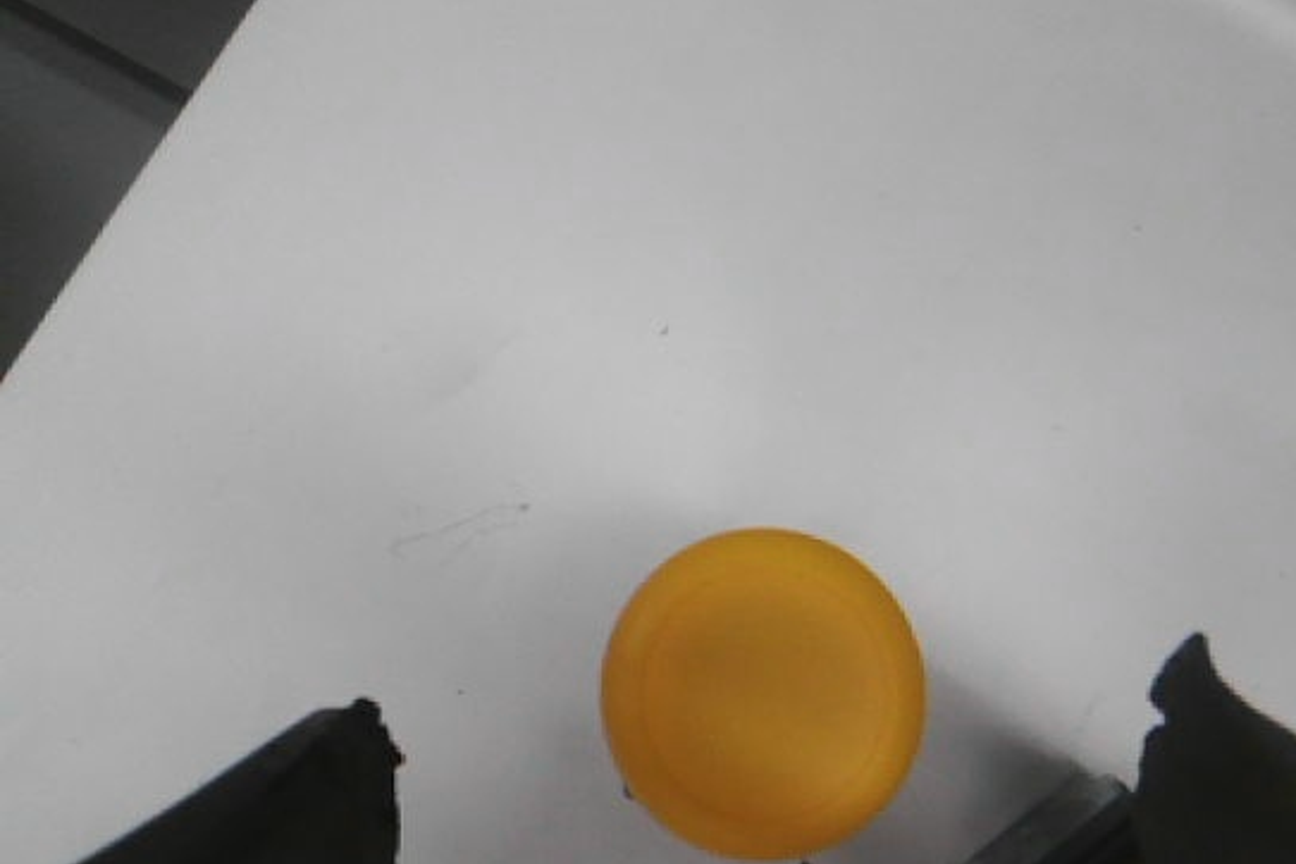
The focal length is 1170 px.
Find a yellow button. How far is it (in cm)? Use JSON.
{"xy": [760, 659], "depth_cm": 13.7}
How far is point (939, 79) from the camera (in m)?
0.230
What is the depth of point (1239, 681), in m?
0.218
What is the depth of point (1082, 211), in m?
0.229
